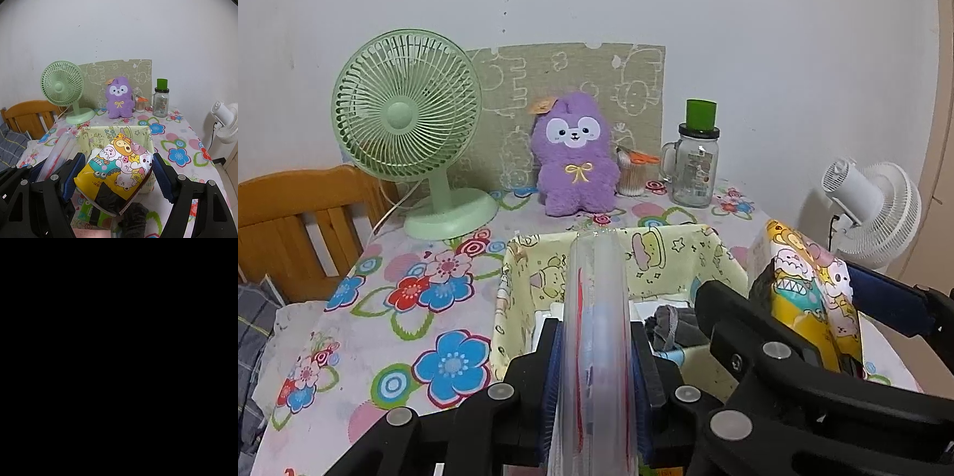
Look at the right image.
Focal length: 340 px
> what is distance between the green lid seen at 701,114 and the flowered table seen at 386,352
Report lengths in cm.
55.8 cm
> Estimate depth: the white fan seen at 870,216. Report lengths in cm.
58.6 cm
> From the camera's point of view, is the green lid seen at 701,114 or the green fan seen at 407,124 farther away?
the green lid
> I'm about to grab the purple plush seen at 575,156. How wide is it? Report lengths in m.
0.122 m
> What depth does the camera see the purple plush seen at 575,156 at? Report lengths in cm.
52.9 cm
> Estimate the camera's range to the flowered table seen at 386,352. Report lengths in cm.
29.7 cm
